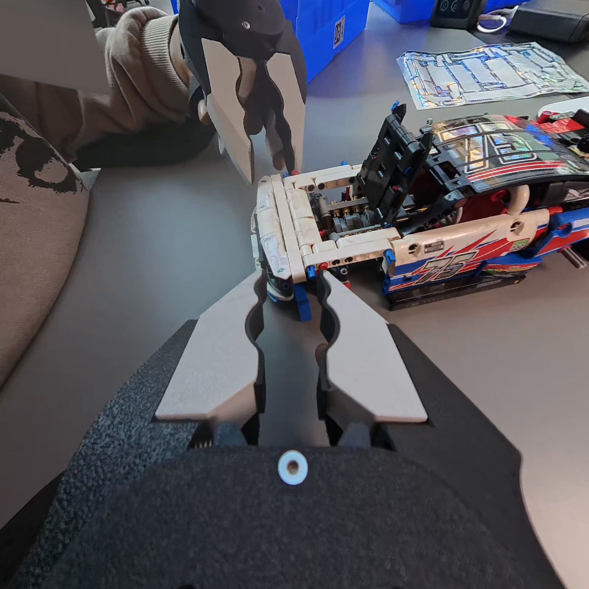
What's the z-distance of the surface at (46, 216) from the camera? Answer in cm. No need to be exact.
Answer: Close to 23 cm.
What's the z-distance of the black power adapter at (548, 19) from the camera? Answer in cm. No need to be exact.
Answer: Close to 36 cm.
What's the z-distance of the surface at (9, 146) from the camera? Answer in cm. No need to be exact.
Answer: Close to 21 cm.
What's the z-distance of the shiny sticker sheet at (487, 73) from the camera? Answer in cm. No need to be exact.
Answer: Close to 34 cm.
What's the z-distance of the surface at (422, 491) from the camera? Answer in cm. No need to be exact.
Answer: Close to 5 cm.
What's the z-distance of the surface at (455, 340) from the camera? Answer in cm. No need to be exact.
Answer: Close to 16 cm.
Between the shiny sticker sheet at (487, 73) and the surface at (9, 146), what's the distance? Answer in cm. No need to be exact.
Answer: Best guess: 55 cm.
What depth does the camera see the surface at (33, 241) at? Answer in cm. No need to be exact.
Answer: Roughly 22 cm.
